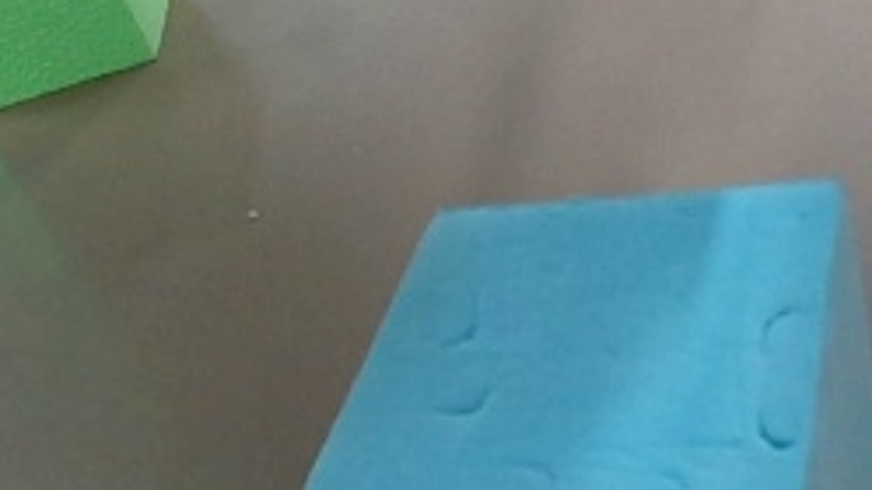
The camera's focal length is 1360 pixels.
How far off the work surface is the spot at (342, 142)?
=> 0.0 cm
